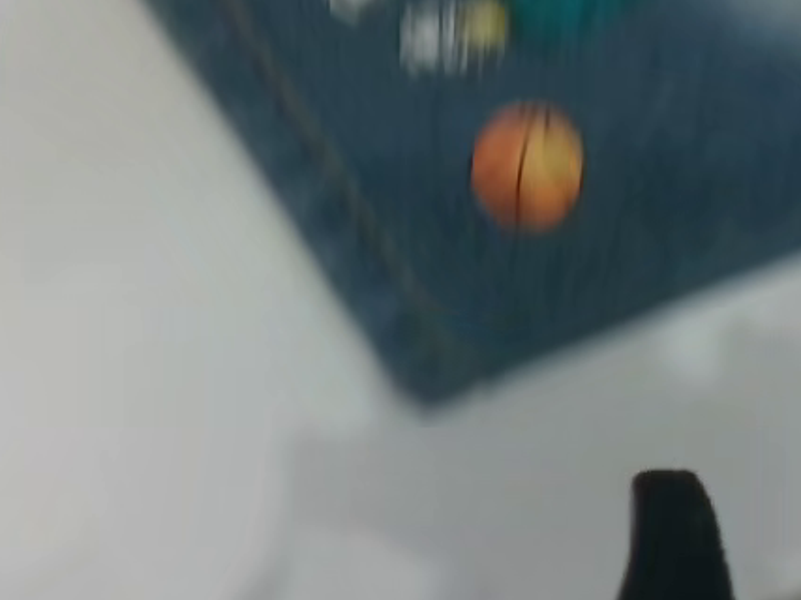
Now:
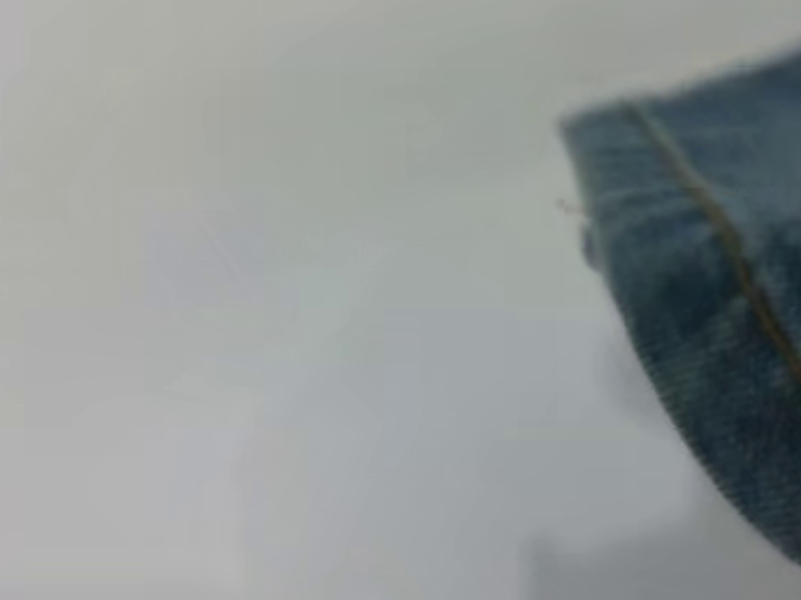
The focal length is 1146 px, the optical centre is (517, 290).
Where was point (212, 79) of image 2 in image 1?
out of view
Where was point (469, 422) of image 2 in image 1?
[102, 402]
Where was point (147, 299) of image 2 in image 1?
out of view
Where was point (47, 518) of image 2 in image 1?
out of view
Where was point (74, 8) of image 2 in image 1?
out of view
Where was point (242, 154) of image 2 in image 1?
out of view
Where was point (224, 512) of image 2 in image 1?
out of view
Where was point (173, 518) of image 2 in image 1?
out of view
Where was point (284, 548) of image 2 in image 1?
out of view
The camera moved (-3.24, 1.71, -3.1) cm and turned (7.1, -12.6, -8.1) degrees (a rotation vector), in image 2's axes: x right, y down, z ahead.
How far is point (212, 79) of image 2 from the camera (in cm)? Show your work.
Same point in image 1: out of view, so can't triangulate
Estimated depth ≈ 38.5 cm
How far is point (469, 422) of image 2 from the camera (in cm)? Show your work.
Same point in image 1: (102, 402)
Lens distortion: small
Corrected for the turn = (102, 402) rotated by (-7.1, 12.6, 8.1) degrees = (344, 497)
Parallax in x = 344 - 469 = -125 px
Pixels from centre = 344 - 517 = -173 px
Depth = (focal length * move right - pixels from centre * move ahead) / parallax = (1146 * (-3.24) - (-173) * (-3.1)) / (-125) = (-3713.04 - 536.3) / (-125) = -4249.34 / (-125) = 34.0 cm
